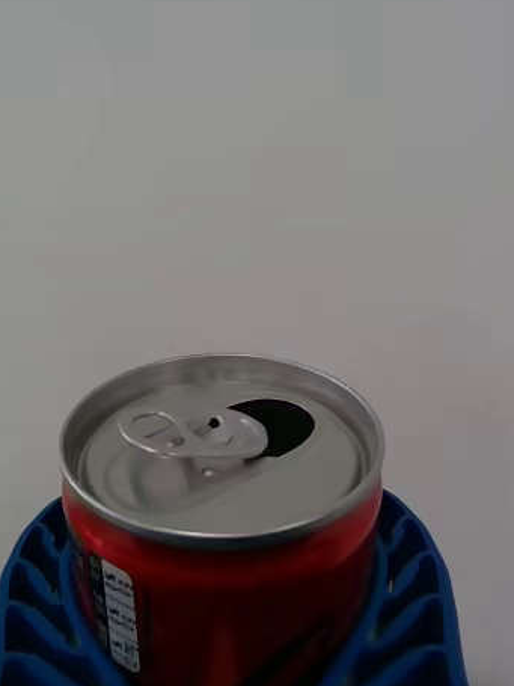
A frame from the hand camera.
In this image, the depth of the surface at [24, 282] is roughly 22.8 centimeters.
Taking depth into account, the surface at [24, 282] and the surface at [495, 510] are 19.1 centimeters apart.
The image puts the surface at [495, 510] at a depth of 21.0 centimeters.
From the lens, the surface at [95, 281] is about 22.2 centimeters away.
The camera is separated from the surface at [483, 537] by 21.2 centimeters.
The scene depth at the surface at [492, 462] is 20.7 centimeters.
